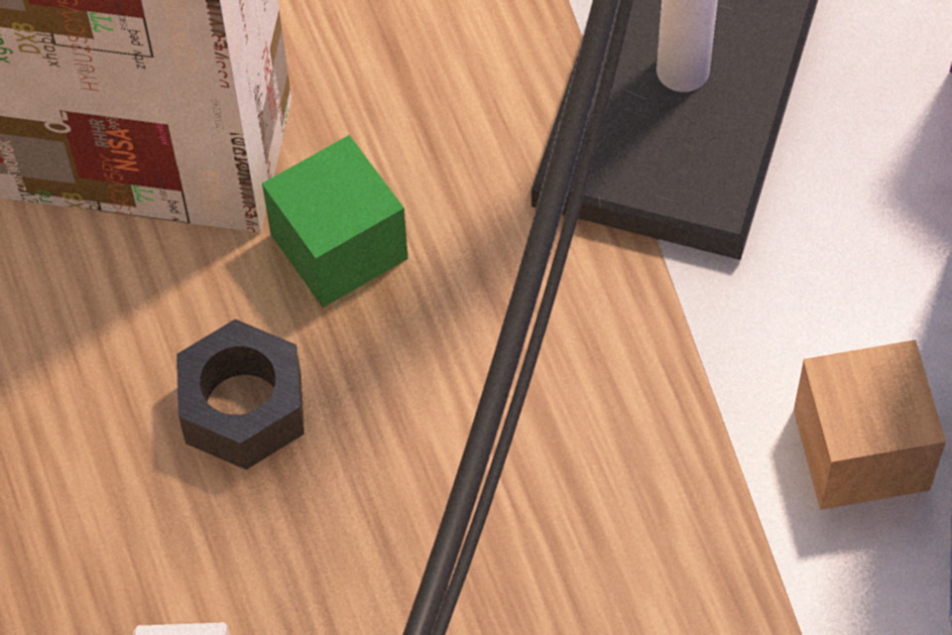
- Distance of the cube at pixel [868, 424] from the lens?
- 32.2 inches
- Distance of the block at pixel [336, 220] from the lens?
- 33.8 inches
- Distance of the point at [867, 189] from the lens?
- 35.4 inches
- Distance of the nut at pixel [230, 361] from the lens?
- 33.8 inches
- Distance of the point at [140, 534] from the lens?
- 33.2 inches
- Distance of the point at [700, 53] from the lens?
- 34.7 inches
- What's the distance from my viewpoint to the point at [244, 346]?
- 33.5 inches
